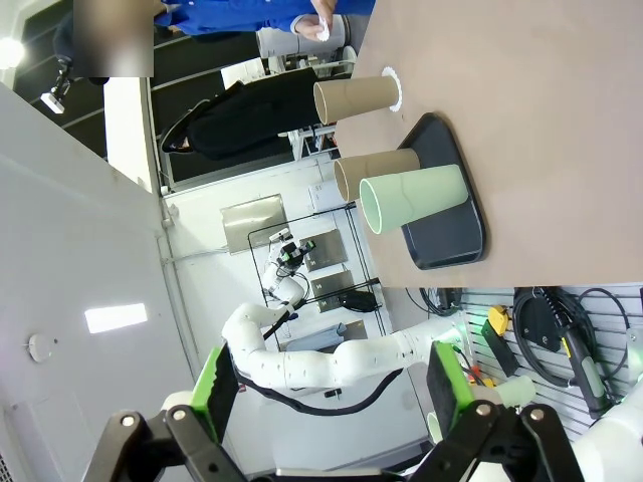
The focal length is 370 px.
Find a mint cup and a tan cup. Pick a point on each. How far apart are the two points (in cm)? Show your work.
Mint cup: at (396, 200), depth ≈ 51.0 cm
Tan cup: at (352, 170), depth ≈ 65.4 cm
Offset across the image ≈ 9.0 cm
Depth offset = 65.4 - 51.0 = 14.4 cm
Straight-line distance = √(offset across the image² + depth offset²) = √(9.0² + 14.4²) = 17.0 cm
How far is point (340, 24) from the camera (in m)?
2.767
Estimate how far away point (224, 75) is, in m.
3.159
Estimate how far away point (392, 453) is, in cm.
398.7
